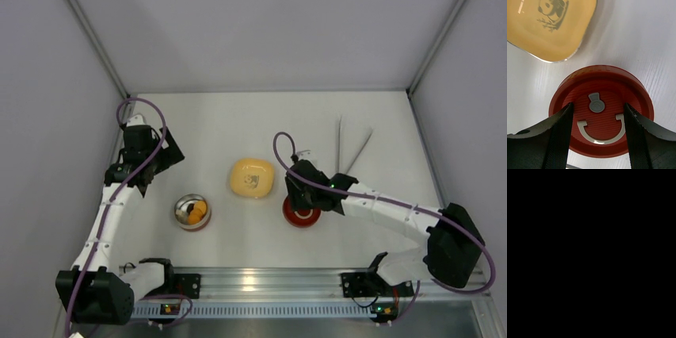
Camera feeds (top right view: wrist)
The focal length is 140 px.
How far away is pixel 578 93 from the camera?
14.4 cm

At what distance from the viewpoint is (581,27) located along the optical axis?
22.0 centimetres

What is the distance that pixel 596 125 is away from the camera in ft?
0.51

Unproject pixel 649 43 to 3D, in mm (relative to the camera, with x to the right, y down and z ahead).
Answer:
(96, -67, 219)

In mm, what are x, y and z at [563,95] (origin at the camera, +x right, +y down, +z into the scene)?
(-29, 11, 145)

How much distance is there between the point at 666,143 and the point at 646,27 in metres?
0.21

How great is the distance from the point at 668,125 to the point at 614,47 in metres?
0.17

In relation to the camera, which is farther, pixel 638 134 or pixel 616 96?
pixel 616 96

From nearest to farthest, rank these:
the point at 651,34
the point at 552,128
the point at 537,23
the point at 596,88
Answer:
the point at 552,128 < the point at 596,88 < the point at 651,34 < the point at 537,23

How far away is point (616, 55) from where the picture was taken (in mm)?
233

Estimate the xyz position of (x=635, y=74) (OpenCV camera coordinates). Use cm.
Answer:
(7.5, -1.7, 23.4)

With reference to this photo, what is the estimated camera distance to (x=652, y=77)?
231mm

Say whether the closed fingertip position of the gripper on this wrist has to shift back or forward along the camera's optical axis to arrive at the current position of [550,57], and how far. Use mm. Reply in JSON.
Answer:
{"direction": "forward", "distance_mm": 72}

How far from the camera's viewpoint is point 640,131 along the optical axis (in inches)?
3.25

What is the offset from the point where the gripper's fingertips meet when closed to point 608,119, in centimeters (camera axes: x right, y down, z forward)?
(1.1, 1.8, 0.3)

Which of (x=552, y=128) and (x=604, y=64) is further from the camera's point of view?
(x=604, y=64)

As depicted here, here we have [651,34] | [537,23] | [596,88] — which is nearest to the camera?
[596,88]

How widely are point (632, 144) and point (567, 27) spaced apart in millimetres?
204

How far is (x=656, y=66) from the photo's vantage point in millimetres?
225

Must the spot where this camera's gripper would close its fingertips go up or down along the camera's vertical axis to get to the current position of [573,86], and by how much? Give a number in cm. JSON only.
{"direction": "up", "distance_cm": 1.9}

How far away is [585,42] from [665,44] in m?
0.13

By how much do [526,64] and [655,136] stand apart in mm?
260

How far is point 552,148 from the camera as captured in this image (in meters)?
0.08

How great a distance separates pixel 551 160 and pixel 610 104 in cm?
8.2

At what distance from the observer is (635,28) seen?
8.59 inches

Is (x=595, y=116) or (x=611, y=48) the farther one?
(x=611, y=48)

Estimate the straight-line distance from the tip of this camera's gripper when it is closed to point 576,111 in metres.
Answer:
0.03
